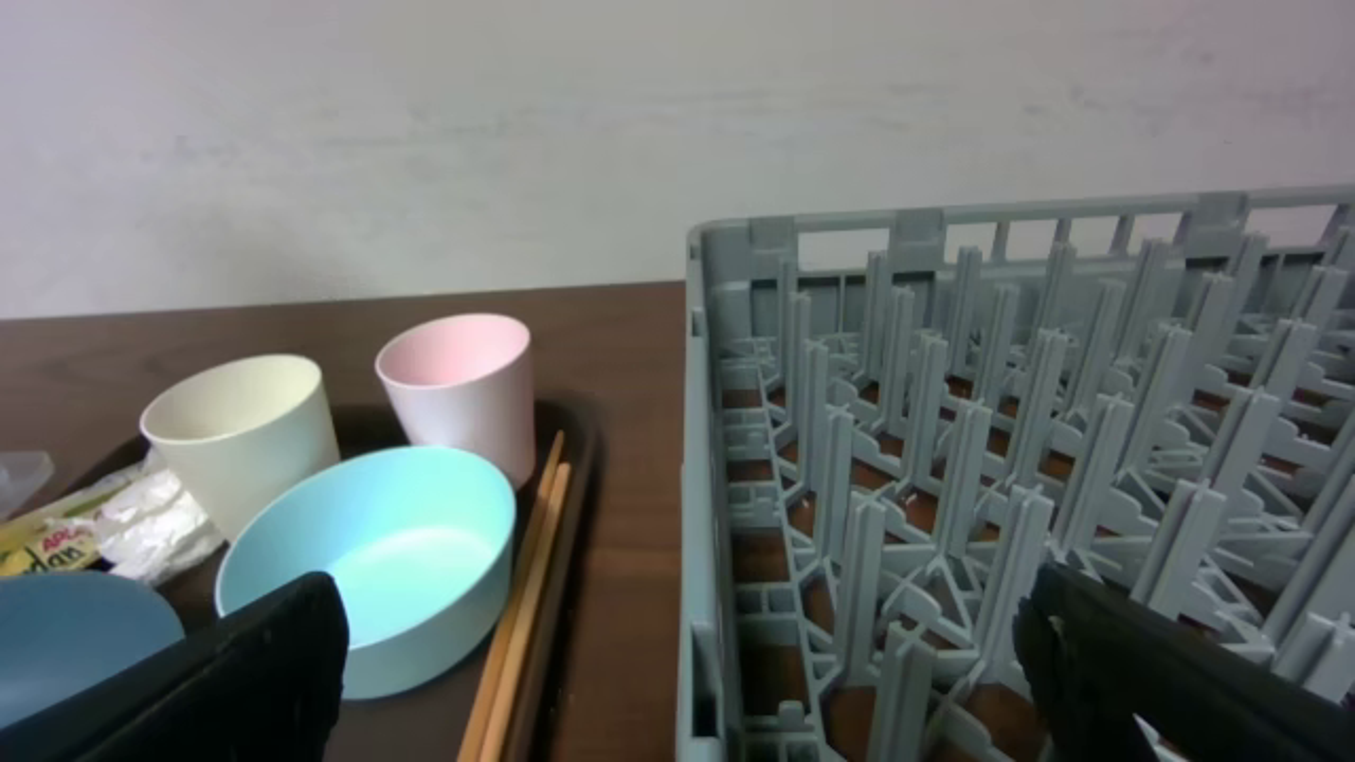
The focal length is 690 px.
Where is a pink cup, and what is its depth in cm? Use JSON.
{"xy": [458, 341], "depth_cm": 37.4}
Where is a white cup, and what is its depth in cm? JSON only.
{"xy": [269, 441], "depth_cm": 30.4}
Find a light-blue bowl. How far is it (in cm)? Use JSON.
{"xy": [392, 521], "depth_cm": 33.4}
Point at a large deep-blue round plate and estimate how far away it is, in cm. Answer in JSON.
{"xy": [87, 621], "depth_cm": 26.9}
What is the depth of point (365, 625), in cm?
29.9
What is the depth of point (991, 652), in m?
0.249
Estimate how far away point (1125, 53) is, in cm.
52.2
